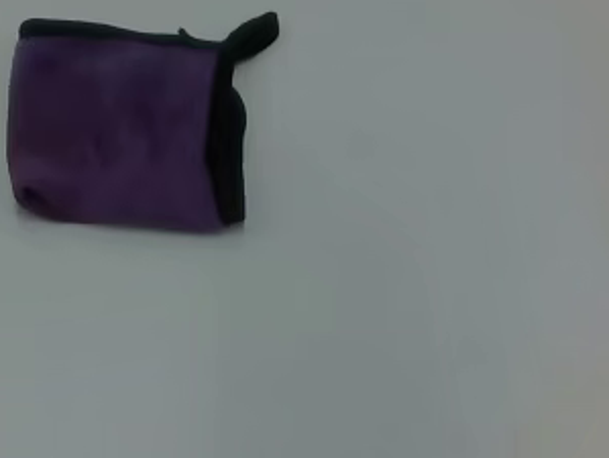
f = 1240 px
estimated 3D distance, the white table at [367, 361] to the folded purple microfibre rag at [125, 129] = 0.153 metres
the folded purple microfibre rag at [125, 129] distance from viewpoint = 0.567 metres
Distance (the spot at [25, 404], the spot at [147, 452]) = 0.056 metres
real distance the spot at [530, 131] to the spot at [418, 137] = 0.055 metres
